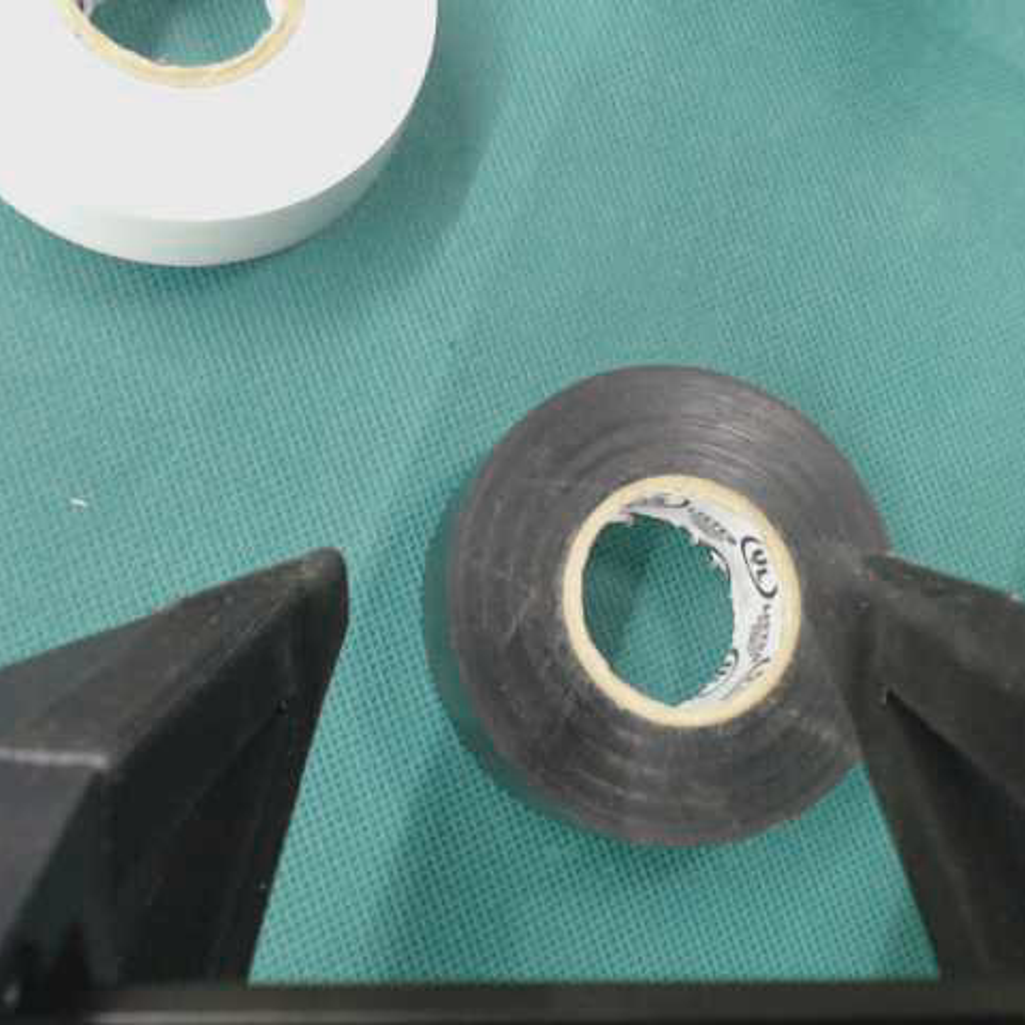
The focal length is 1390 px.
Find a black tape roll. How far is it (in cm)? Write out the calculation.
Position in the image: (690, 449)
Edges: (619, 836), (682, 368)
Apparent size = sqrt((682 - 619)**2 + (836 - 368)**2) = 472 px
Actual size ~ 6.9 cm
Depth = focal length * actual size / apparent size = 1390 * 6.9 / 472 = 20.3 cm
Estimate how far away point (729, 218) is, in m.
0.236
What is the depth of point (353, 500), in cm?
21.0
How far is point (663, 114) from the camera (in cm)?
23.7
